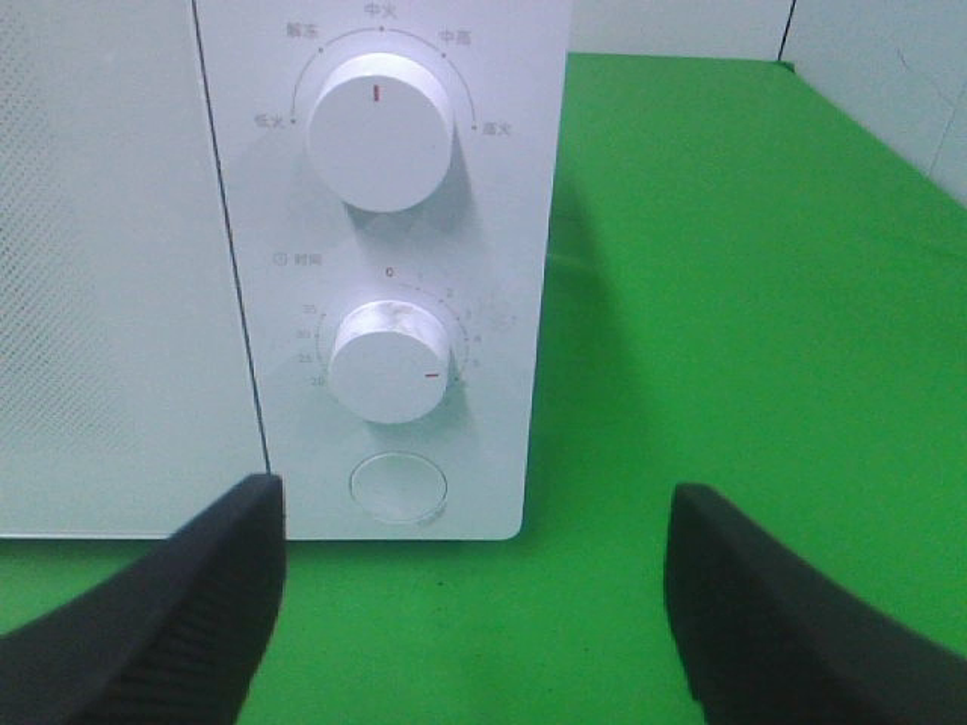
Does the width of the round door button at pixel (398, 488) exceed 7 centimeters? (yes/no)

No.

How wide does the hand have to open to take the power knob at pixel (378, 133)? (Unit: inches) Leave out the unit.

1.4

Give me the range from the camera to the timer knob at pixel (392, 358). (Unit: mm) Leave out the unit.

226

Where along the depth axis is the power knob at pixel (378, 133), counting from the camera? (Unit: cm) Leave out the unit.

18.8

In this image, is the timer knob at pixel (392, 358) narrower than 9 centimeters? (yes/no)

Yes.

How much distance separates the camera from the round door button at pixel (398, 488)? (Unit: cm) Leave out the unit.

27.5

